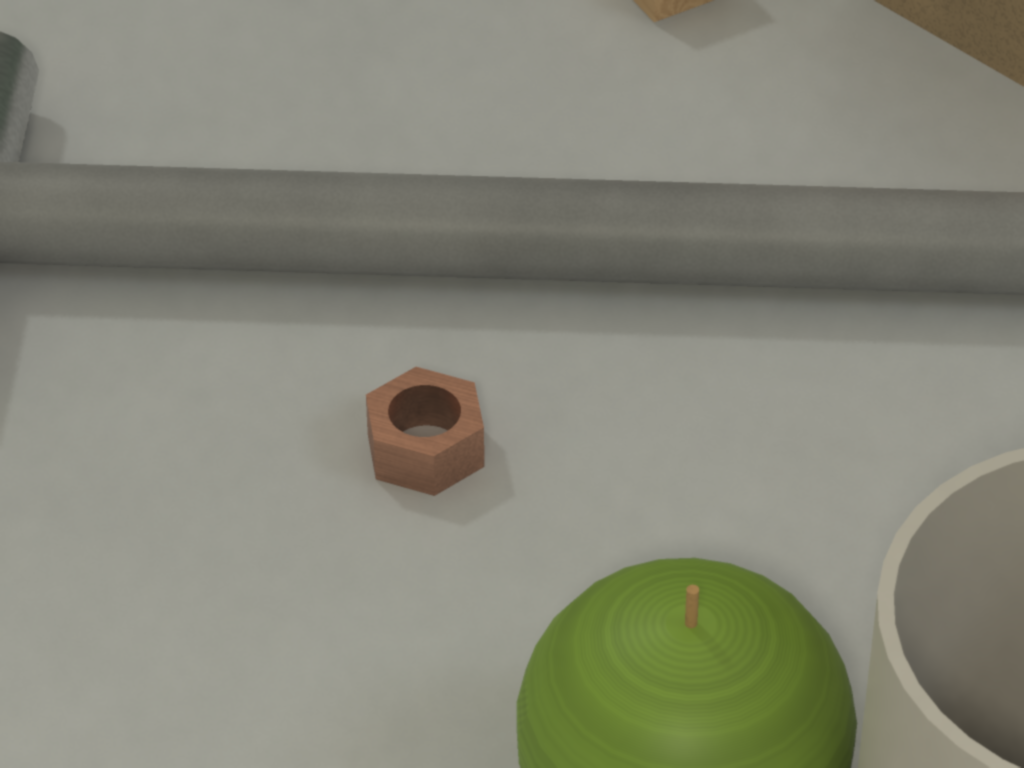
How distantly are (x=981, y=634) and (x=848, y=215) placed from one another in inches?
6.26

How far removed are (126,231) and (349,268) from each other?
5.5 cm

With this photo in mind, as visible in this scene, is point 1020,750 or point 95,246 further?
point 95,246

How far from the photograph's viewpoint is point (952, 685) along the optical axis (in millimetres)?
688

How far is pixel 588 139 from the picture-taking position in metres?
0.867

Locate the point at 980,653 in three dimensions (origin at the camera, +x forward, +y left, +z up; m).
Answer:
(0.685, -0.095, -0.055)

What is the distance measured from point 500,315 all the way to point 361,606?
0.099 meters

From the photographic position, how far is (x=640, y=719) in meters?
0.657

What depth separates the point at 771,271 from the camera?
2.668 feet

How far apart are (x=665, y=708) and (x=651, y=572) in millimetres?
35

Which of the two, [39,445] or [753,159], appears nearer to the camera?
[39,445]

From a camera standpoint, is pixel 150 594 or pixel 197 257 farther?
pixel 197 257

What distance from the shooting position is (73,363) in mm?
810

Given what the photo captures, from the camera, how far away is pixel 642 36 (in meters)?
0.897

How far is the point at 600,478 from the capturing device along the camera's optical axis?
783 mm

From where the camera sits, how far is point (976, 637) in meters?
0.680

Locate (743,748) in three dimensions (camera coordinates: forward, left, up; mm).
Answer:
(656, -45, -71)
